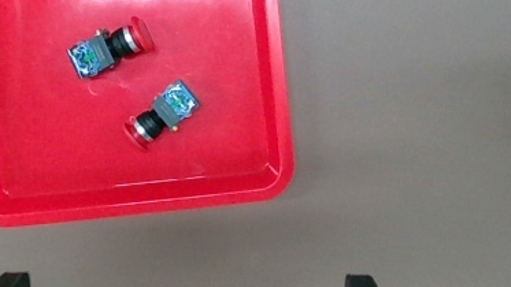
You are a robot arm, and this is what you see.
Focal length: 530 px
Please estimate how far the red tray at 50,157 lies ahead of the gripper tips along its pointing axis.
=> 15.6 inches
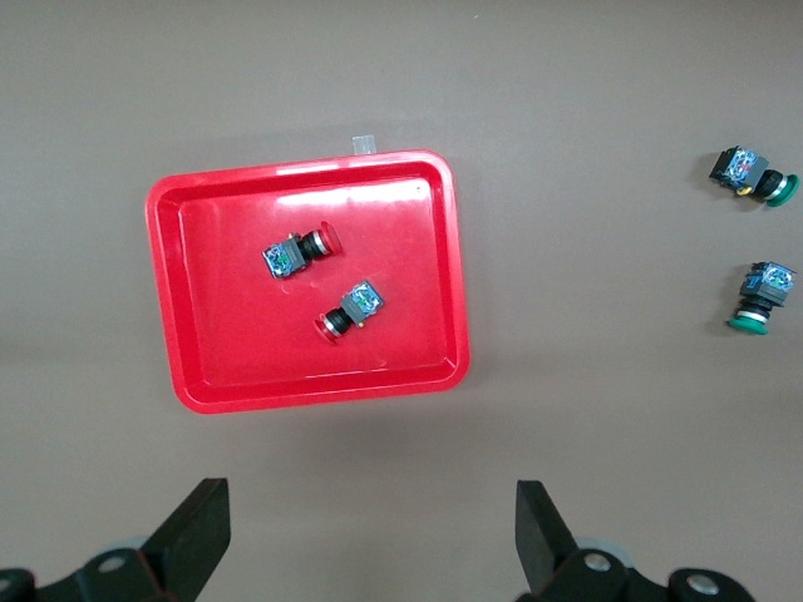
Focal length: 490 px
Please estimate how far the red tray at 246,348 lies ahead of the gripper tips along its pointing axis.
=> 15.8 inches
